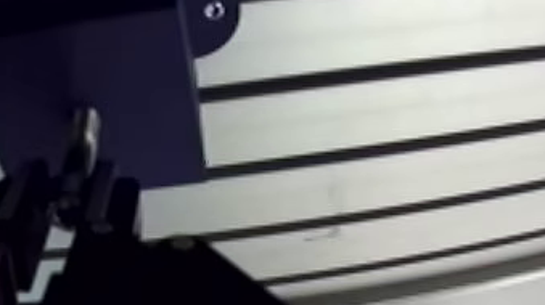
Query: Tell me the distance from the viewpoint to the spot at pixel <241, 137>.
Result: approximately 30.8 centimetres
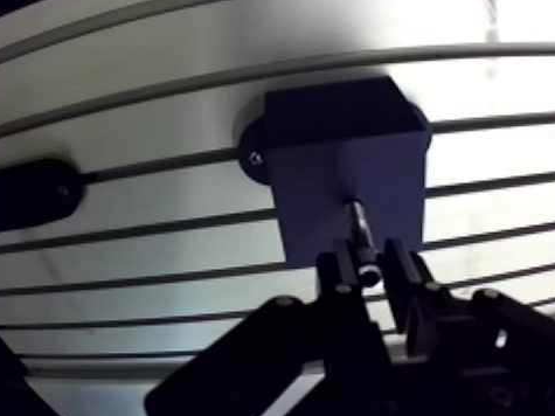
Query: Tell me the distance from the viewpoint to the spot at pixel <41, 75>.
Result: approximately 24.2 centimetres
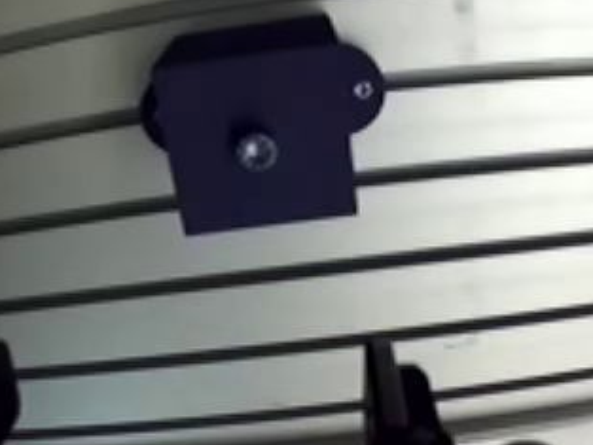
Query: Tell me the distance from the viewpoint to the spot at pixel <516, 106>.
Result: approximately 35.8 centimetres
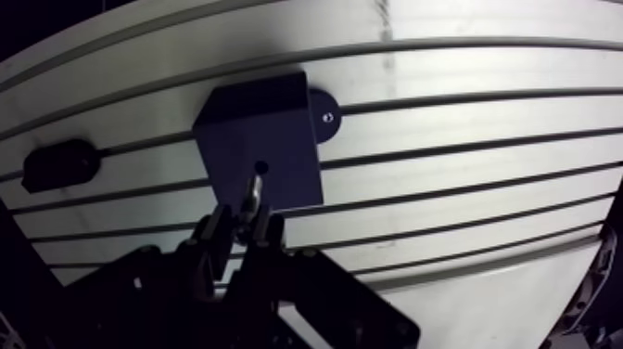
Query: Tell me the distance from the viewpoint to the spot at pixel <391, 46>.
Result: approximately 25.9 centimetres
